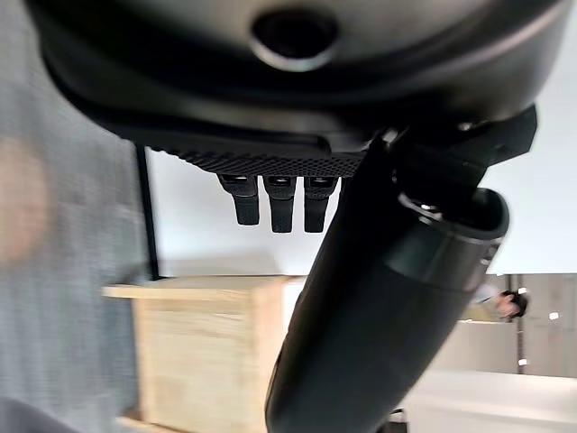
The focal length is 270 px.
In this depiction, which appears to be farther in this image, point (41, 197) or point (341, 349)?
point (41, 197)

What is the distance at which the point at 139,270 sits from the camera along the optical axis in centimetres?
75.8

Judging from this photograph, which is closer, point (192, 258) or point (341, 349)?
point (341, 349)

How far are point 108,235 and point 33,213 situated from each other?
15.6 cm

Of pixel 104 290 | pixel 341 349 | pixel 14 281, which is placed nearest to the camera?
pixel 341 349

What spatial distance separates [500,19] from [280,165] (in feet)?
0.196

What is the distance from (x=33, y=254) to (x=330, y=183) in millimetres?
696

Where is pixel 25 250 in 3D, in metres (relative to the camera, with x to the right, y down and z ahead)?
(-0.542, 0.046, 0.532)

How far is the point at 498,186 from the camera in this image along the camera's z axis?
1.718 feet

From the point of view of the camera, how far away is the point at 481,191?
68 mm

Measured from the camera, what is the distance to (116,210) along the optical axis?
707 mm

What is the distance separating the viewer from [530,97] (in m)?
0.053

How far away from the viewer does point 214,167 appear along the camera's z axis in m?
0.088

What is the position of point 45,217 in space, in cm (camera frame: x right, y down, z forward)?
(-53.3, -1.9, 56.7)

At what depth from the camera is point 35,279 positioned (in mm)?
546

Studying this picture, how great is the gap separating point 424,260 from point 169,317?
0.780 m

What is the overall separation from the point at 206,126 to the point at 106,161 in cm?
80.0

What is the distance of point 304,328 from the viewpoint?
0.084m

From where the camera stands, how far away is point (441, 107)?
0.172 feet

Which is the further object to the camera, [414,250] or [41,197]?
[41,197]

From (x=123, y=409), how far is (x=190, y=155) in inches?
35.33

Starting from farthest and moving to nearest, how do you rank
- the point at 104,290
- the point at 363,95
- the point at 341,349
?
the point at 104,290 > the point at 341,349 > the point at 363,95

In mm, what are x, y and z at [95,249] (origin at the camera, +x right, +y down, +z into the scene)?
(-493, 53, 654)
